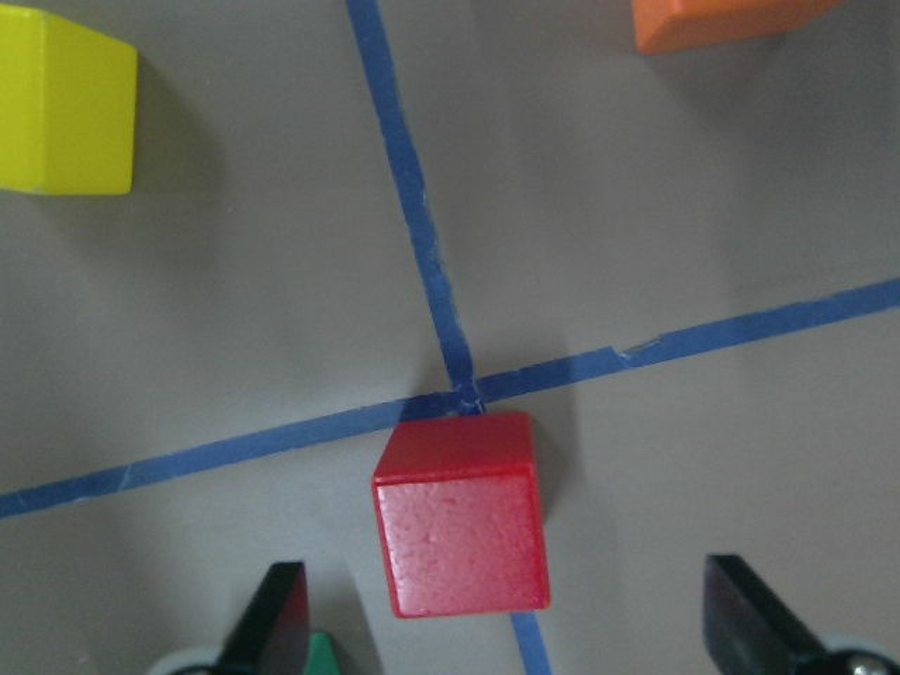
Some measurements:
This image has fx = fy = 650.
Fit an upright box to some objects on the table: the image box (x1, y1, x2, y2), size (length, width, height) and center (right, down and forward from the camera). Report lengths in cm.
1. red cube: [373, 413, 550, 617]; [5.0, 4.9, 4.8]; [0.5, 5.6, 22.1] cm

